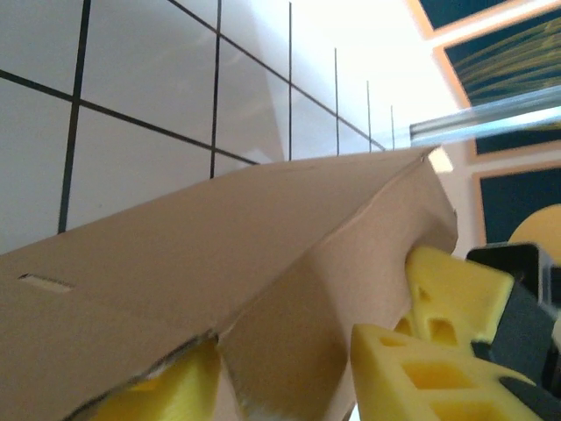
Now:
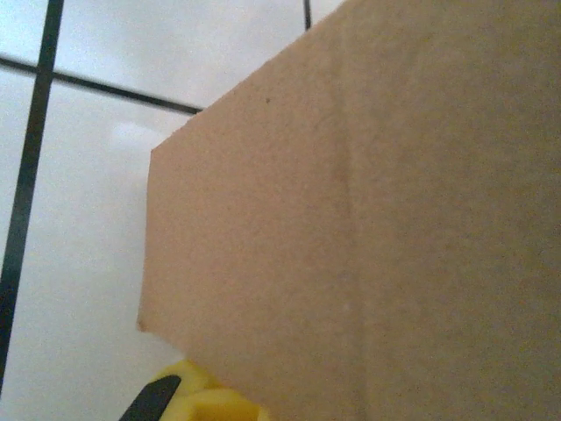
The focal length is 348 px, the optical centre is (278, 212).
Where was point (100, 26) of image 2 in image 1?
out of view
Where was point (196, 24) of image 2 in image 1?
out of view
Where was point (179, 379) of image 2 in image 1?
on the gripper
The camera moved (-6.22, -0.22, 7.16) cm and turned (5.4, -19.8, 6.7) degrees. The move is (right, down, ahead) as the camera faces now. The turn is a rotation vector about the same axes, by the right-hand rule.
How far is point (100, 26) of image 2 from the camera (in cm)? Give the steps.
Same point in image 1: out of view, so can't triangulate
Depth by eye: about 11.4 cm
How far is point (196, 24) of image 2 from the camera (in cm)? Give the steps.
Same point in image 1: out of view, so can't triangulate
Depth by eye: about 13.4 cm
